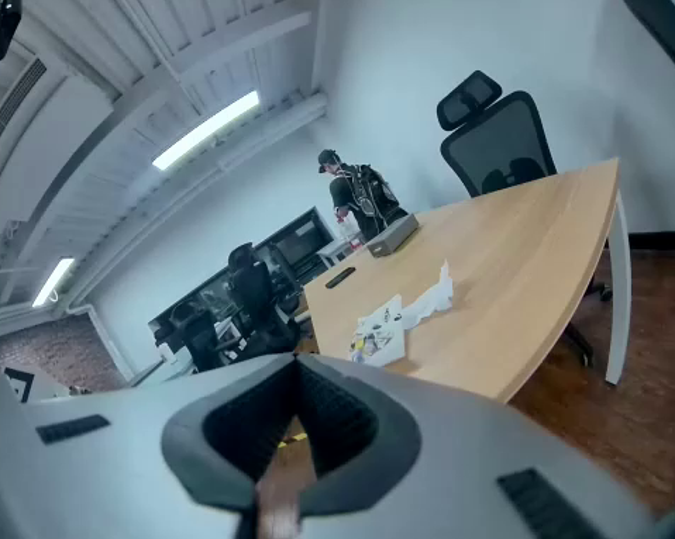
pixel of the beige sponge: no beige sponge in this image
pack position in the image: (378,330)
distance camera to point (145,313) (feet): 9.1
